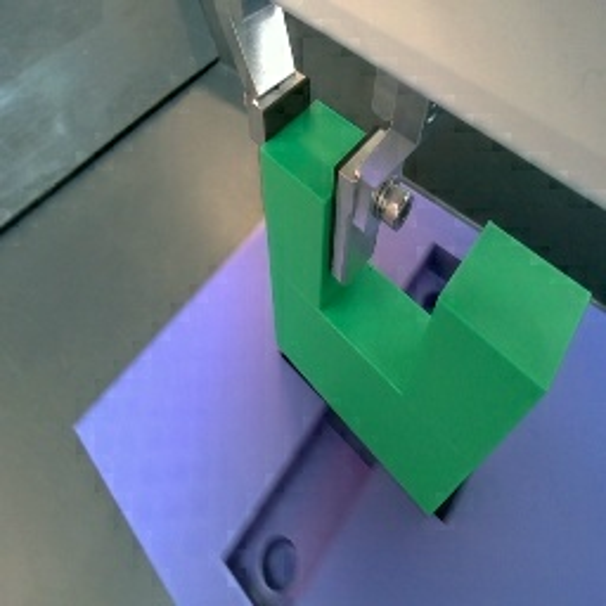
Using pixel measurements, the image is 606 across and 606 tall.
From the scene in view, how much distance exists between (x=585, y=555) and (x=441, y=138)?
23.1 centimetres

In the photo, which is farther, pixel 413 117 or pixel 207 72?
pixel 207 72

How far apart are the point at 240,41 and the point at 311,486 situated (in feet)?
0.524

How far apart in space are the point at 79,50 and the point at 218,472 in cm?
37.1

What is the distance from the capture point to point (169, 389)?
0.205 m

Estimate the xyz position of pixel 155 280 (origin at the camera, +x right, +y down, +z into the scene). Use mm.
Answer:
(-118, -14, 308)

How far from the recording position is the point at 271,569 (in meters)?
0.184

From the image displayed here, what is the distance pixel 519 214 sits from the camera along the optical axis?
284mm

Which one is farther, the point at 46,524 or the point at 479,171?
the point at 479,171

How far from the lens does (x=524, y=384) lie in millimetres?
92

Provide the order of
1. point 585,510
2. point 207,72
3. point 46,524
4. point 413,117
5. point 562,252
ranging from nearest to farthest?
point 413,117 → point 585,510 → point 46,524 → point 562,252 → point 207,72

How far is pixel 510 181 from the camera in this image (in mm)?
278

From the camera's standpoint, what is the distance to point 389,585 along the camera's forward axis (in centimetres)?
15.8

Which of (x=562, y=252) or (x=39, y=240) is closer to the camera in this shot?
(x=562, y=252)

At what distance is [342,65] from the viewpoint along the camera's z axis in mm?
357

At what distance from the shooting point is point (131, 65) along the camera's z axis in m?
0.399

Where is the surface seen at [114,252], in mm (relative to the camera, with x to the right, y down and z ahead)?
(-161, -34, 326)

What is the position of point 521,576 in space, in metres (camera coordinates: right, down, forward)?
(0.096, 0.087, 0.155)

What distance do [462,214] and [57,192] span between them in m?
0.386

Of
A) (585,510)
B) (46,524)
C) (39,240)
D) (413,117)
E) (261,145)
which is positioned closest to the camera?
(413,117)

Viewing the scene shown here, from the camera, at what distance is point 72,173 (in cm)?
37.2

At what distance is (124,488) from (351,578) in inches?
4.50

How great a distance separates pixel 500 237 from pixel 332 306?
6.6 centimetres
